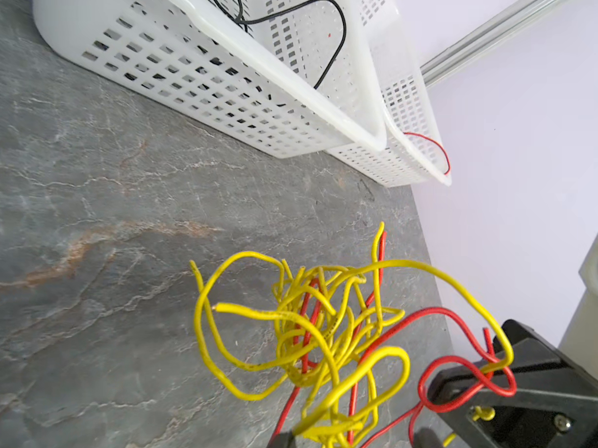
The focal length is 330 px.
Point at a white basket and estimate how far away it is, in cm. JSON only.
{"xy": [141, 28], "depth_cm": 16.5}
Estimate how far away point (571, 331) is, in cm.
19.8
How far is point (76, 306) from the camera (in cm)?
16.5
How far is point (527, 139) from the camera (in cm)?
66.3
